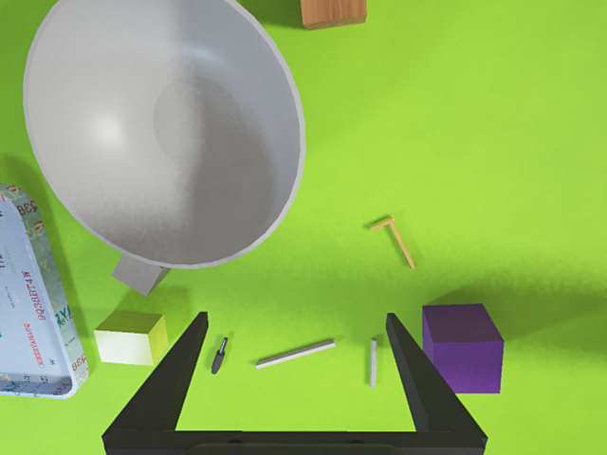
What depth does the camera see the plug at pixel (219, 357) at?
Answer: approx. 0.336 m
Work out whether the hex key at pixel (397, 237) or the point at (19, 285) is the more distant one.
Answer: the point at (19, 285)
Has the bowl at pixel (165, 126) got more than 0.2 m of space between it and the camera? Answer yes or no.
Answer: yes
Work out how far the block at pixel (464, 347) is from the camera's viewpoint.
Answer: approx. 0.257 m
